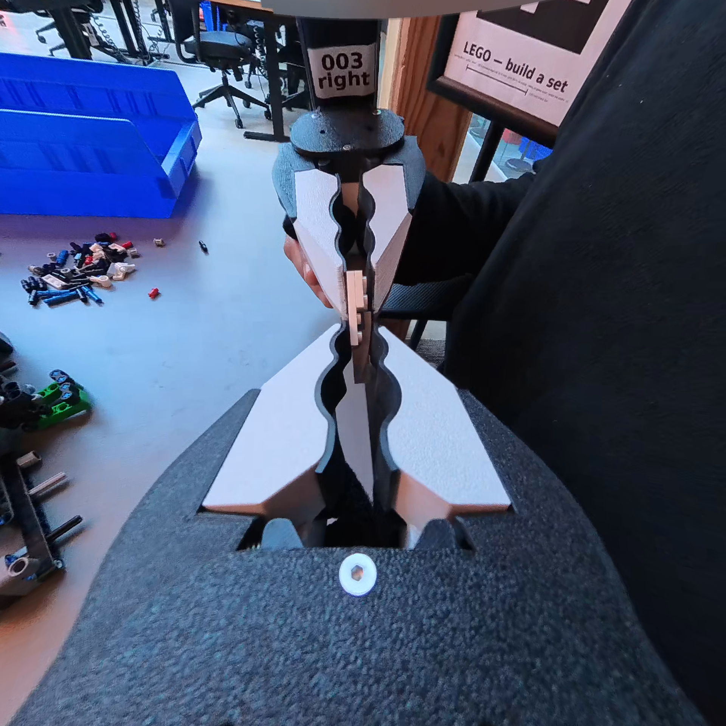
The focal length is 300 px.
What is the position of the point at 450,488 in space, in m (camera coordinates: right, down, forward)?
(0.019, 0.028, 0.068)

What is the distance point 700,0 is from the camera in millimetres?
137

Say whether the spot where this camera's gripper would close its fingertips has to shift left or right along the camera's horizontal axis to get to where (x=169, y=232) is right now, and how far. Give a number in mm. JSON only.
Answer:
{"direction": "left", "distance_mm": 229}

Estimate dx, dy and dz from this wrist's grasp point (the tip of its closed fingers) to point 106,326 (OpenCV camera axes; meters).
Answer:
(-0.224, -0.017, 0.113)

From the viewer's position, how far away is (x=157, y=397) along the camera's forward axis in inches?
9.12

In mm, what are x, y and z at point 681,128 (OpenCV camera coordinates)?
(137, -101, 131)

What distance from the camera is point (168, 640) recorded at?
0.140 ft

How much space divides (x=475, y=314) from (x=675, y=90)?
6.32 inches

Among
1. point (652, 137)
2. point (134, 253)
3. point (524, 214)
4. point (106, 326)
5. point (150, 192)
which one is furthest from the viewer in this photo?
point (150, 192)

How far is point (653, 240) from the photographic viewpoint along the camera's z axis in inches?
5.33

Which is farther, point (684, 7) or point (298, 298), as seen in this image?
point (298, 298)

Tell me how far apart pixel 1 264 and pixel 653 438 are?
522mm

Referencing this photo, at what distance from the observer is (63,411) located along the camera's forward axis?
8.08 inches

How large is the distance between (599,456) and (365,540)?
137 millimetres

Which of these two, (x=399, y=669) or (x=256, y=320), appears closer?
(x=399, y=669)

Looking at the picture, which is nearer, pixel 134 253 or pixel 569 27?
pixel 134 253

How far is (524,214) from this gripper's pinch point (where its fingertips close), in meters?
0.171

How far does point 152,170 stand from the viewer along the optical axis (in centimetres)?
32.8

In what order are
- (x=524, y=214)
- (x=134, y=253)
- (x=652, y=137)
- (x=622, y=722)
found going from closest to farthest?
(x=622, y=722) < (x=652, y=137) < (x=524, y=214) < (x=134, y=253)

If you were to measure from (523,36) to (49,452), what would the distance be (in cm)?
66.0

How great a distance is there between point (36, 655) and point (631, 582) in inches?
10.93

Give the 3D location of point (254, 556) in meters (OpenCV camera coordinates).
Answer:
(-0.018, 0.033, 0.052)

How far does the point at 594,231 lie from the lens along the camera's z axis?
6.41 inches

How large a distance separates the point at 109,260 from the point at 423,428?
0.376m

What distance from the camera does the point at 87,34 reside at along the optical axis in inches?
119.07

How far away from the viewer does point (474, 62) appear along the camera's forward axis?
17.24 inches

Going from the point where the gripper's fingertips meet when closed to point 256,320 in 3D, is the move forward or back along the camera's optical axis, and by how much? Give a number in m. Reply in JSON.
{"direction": "forward", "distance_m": 0.139}
